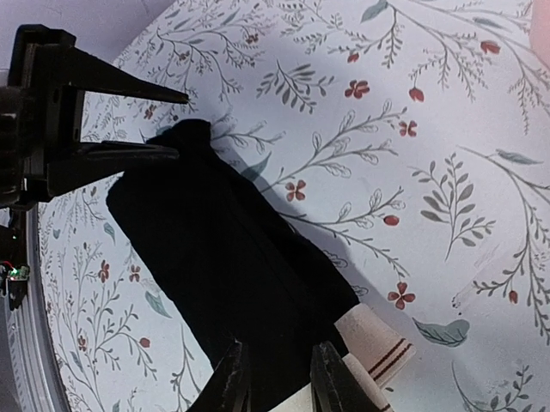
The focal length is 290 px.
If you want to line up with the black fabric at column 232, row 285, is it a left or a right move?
left
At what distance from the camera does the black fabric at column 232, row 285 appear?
roughly 15 cm
